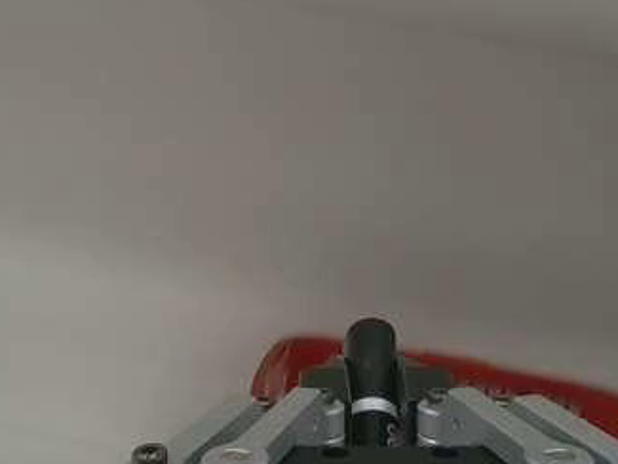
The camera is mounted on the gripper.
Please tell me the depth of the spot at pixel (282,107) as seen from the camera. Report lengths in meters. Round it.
~0.49 m
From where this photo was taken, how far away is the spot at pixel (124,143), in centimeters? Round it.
~50 cm
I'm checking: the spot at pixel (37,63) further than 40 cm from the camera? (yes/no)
yes
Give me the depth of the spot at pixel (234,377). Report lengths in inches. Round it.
~21 in
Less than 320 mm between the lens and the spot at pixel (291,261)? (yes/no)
no
